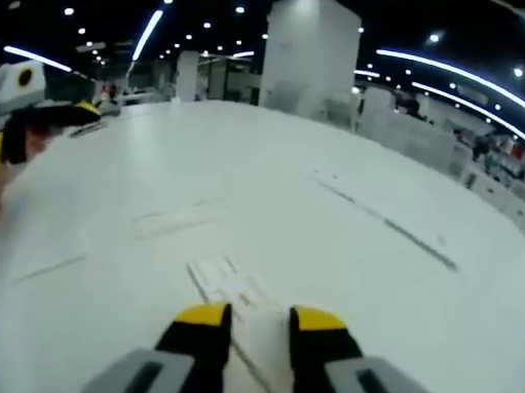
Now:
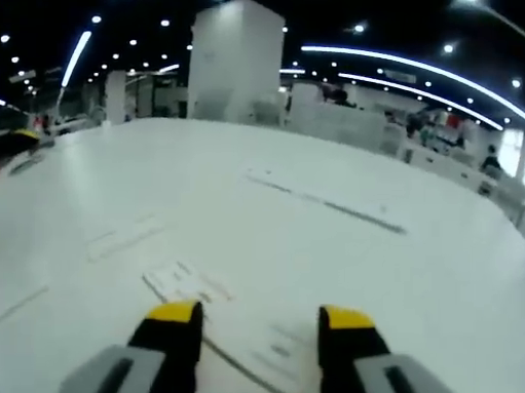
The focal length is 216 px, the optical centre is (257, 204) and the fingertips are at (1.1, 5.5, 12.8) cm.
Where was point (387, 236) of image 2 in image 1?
[438, 268]
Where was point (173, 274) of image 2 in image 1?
[218, 269]
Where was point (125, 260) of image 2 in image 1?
[172, 244]
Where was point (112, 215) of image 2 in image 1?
[167, 196]
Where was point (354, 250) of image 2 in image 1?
[404, 278]
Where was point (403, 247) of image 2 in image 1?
[450, 284]
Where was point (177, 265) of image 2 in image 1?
[224, 260]
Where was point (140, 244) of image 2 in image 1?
[189, 231]
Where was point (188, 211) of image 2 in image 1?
[246, 205]
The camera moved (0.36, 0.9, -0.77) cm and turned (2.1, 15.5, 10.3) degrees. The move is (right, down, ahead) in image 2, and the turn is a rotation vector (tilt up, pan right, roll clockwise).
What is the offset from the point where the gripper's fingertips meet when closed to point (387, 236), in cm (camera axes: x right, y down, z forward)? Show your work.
Match in image 1: (438, 268)
Lens distortion: too large to triangulate
Estimated depth: about 21.2 cm
Right of the camera: about 14.9 cm
Down from the camera: about 3.7 cm
From the fingertips = (right, down, depth) - fingertips = (14.9, 3.7, 21.2) - (1.1, 5.5, 12.8) = (13.8, -1.8, 8.4) cm
Is that point where the fingertips would close? no
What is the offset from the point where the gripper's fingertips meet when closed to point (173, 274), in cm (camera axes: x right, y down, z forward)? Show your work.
Match in image 1: (218, 269)
Lens distortion: too large to triangulate
Estimated depth: about 15.0 cm
Right of the camera: about -6.4 cm
Down from the camera: about 5.4 cm
From the fingertips = (right, down, depth) - fingertips = (-6.4, 5.4, 15.0) - (1.1, 5.5, 12.8) = (-7.5, -0.1, 2.2) cm
Is that point where the fingertips would close? no
